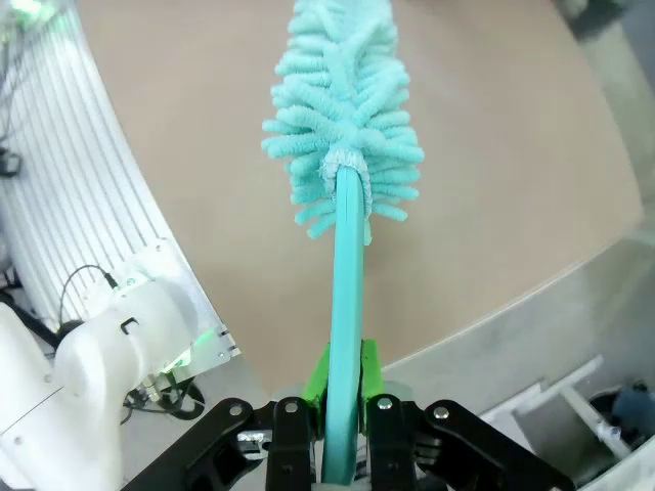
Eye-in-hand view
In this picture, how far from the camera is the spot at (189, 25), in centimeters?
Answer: 39.1 cm, roughly.
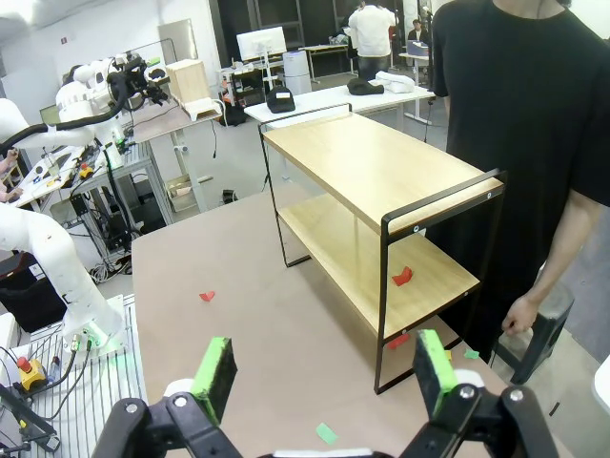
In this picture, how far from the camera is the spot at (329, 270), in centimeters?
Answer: 58.0 cm, roughly.
